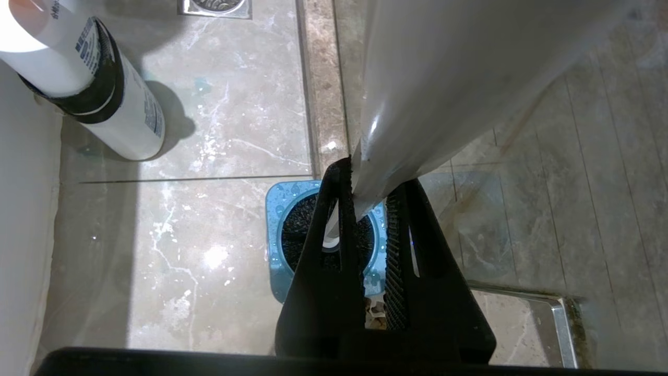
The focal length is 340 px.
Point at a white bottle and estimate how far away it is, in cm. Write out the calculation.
Position in the image: (112, 99)
Edge pixels: (57, 106), (110, 33)
Size in pixels = √((110 − 57)² + (106 − 33)²) = 90 px
Actual size ≈ 7.5 cm
Distance from the camera = focal length × actual size / size in pixels = 340 × 7.5 / 90 = 28.3 cm
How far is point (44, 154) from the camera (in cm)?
37.5
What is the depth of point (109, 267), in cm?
39.3
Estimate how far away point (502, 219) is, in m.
0.504
